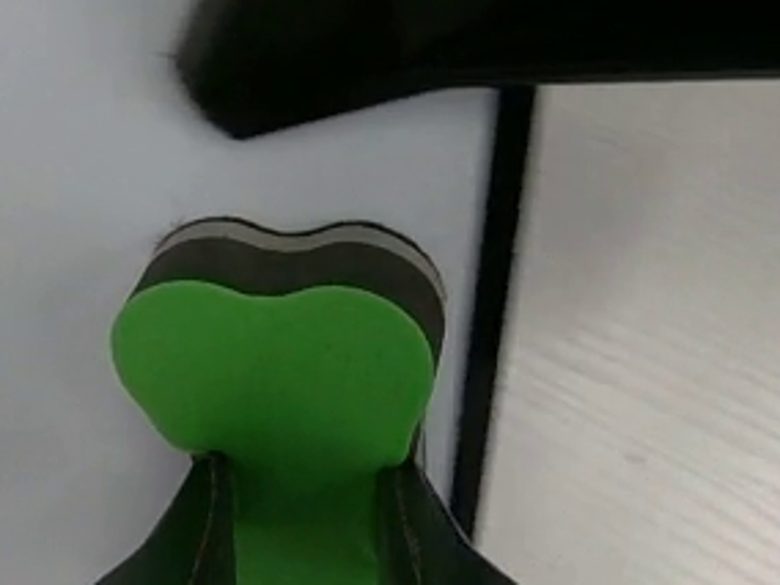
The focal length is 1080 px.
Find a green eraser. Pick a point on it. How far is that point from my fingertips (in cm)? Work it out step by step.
Where the fingertips would meet: at (315, 482), depth ≈ 14.9 cm
Green eraser: at (276, 352), depth ≈ 12.9 cm
Ahead = object depth − fingertip depth = 12.9 − 14.9 = -2.0 cm
Right of the fingertips ≈ -0.4 cm
Down from the fingertips ≈ -1.8 cm
Total distance = √(ahead² + right² + down²) = √((-2.0)² + (-0.4)² + (-1.8)²) = 2.7 cm
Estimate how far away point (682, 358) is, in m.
0.29
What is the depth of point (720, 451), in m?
0.29
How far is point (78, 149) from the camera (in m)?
0.14
